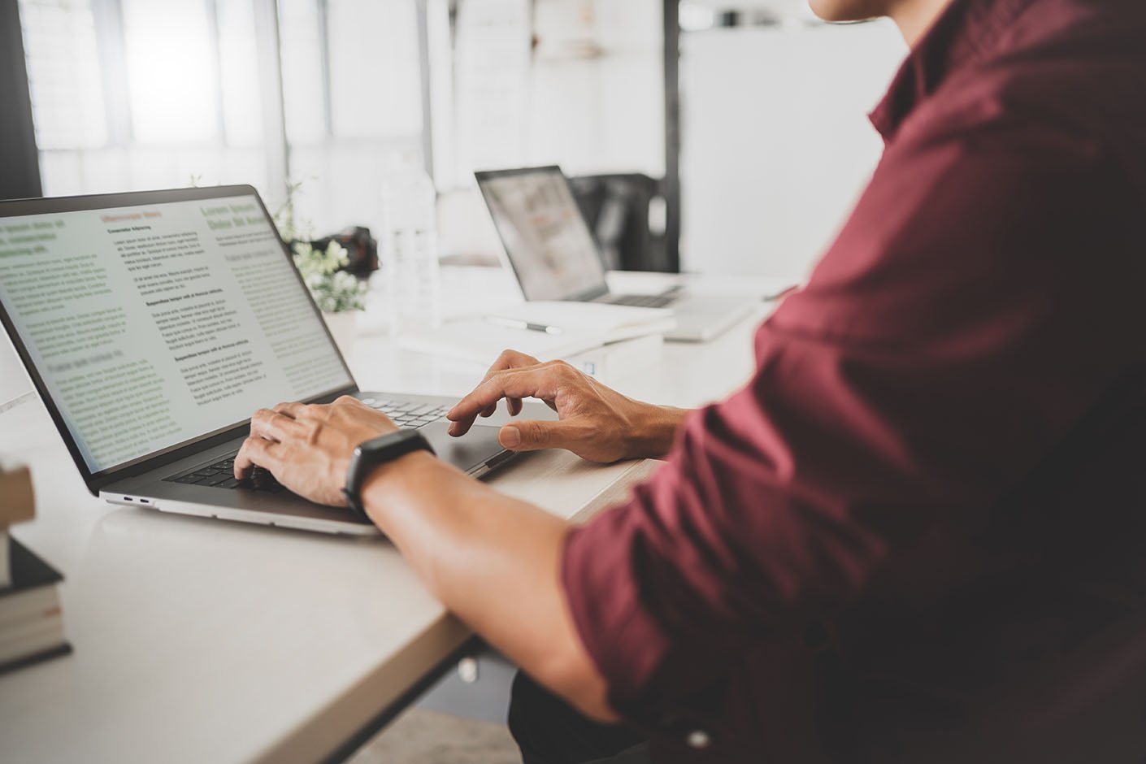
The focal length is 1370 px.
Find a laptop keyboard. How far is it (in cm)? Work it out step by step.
Location: (268, 480)
Edge pixels: (167, 480), (447, 407)
Apparent size = √((447 − 167)² + (480 − 407)²) = 289 px
Real size ≈ 21.4 cm
Distance = focal length × real size / apparent size = 1370 × 21.4 / 289 = 101.4 cm
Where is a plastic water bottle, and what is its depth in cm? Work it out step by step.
Location: (410, 248)
Edge pixels: (407, 156), (411, 327)
Apparent size = √((411 − 407)² + (327 − 156)²) = 171 px
Real size ≈ 21.4 cm
Distance = focal length × real size / apparent size = 1370 × 21.4 / 171 = 171.5 cm
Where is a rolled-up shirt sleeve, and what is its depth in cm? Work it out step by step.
Location: (864, 417)
Edge pixels: (612, 701), (1103, 161)
Apparent size = √((1103 − 612)² + (701 − 161)²) = 730 px
Real size ≈ 40.3 cm
Distance = focal length × real size / apparent size = 1370 × 40.3 / 730 = 75.6 cm
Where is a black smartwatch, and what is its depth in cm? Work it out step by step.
Location: (377, 458)
Edge pixels: (343, 495), (416, 430)
Apparent size = √((416 − 343)² + (495 − 430)²) = 98 px
Real size ≈ 6.5 cm
Distance = focal length × real size / apparent size = 1370 × 6.5 / 98 = 90.9 cm
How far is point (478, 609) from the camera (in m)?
0.833
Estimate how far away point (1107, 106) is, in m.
0.758
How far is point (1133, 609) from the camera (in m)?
0.809
